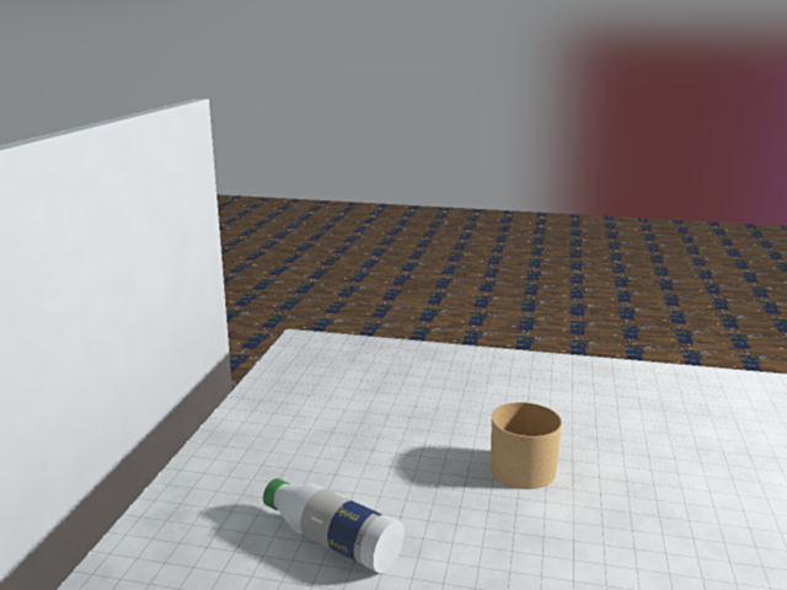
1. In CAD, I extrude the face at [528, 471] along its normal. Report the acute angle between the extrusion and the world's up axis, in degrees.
88
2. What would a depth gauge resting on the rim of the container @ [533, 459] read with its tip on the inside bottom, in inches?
2.4
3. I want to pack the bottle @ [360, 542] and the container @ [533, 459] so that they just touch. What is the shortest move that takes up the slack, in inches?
6.3
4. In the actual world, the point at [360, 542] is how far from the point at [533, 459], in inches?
8.8
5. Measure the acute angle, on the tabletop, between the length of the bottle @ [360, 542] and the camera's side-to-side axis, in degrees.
35
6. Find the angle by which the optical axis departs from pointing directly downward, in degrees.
69
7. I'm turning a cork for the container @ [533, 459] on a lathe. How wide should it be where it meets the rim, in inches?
2.9
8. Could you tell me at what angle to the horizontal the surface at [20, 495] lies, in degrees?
90
